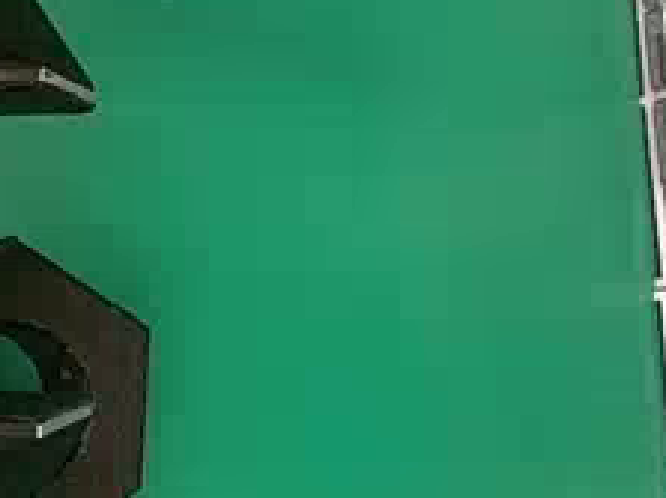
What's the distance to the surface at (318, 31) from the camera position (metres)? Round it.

About 0.34 metres

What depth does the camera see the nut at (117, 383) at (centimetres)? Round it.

About 20 centimetres

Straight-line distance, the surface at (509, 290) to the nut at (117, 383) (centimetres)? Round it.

About 27 centimetres

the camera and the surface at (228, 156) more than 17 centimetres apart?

Yes

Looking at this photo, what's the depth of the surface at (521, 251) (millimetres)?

About 411 millimetres

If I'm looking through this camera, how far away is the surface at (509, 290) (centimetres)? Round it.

About 40 centimetres

